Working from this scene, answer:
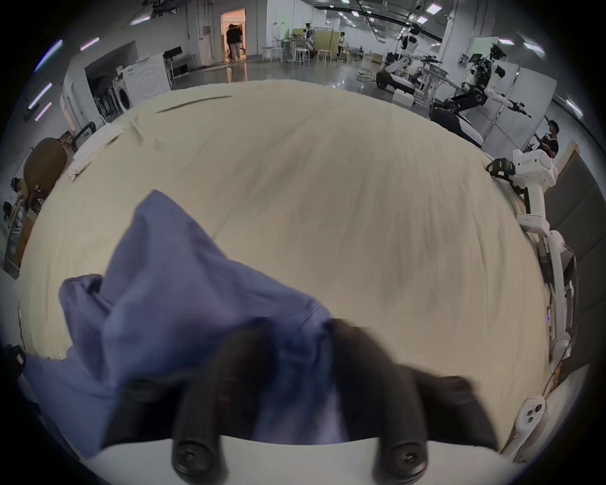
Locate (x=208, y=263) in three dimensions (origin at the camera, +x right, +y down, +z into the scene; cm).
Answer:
(-6.6, 1.4, 11.3)

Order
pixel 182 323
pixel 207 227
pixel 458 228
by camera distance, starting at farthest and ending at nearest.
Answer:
pixel 458 228 > pixel 207 227 > pixel 182 323

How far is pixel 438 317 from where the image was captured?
10.8 cm

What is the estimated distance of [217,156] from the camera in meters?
0.175

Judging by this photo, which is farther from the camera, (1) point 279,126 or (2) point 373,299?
(1) point 279,126

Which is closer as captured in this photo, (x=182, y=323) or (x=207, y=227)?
(x=182, y=323)

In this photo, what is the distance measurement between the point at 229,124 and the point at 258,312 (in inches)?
10.19

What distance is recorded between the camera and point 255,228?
0.134m

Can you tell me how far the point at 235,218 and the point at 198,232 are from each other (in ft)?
0.106

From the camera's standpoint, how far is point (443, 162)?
0.222 meters

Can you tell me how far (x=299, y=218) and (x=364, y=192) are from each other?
0.071 meters

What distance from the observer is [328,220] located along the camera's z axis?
0.142 metres

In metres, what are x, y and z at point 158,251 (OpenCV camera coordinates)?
(-0.113, 0.007, 0.111)

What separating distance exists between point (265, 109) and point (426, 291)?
0.337m

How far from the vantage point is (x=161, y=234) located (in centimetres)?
11.6

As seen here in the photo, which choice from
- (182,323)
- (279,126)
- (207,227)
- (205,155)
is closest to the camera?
(182,323)

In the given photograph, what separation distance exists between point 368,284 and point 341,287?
0.80 inches

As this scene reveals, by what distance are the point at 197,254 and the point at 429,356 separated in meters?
0.187

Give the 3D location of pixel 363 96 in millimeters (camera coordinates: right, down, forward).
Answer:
(154, -377, 346)

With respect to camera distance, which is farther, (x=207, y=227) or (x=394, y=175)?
(x=394, y=175)

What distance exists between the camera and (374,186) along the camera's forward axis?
0.547 ft

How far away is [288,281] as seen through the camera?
117mm

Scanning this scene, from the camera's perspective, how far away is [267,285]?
109 millimetres
